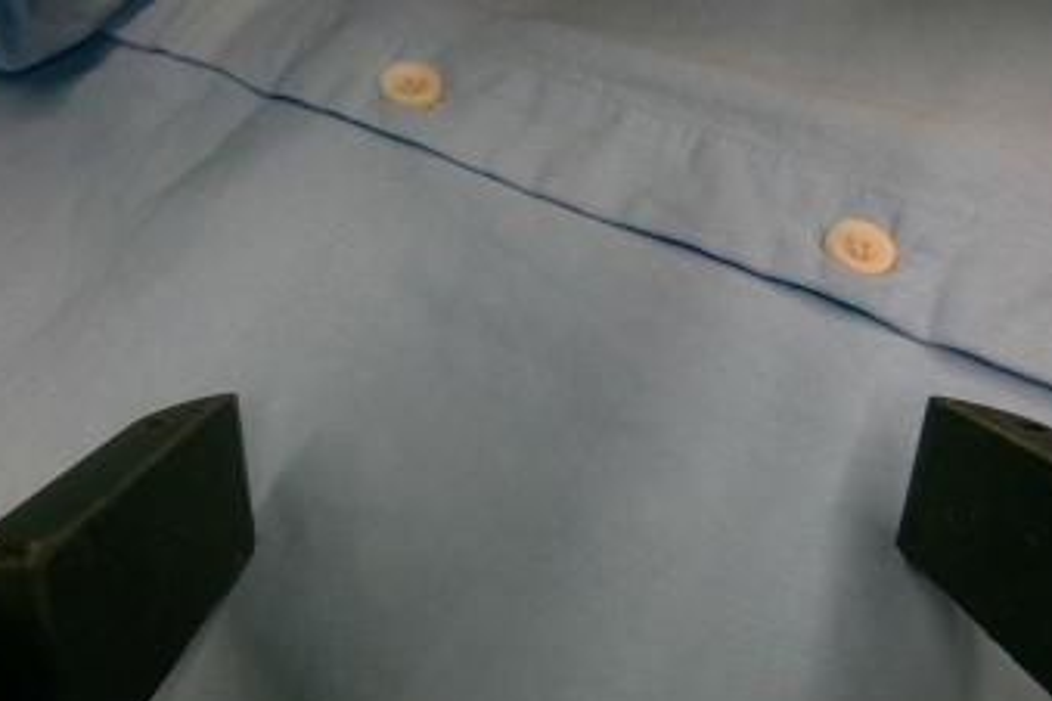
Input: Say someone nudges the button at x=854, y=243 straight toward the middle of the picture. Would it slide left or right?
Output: Left
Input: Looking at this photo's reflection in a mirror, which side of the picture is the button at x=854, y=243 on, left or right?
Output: Left
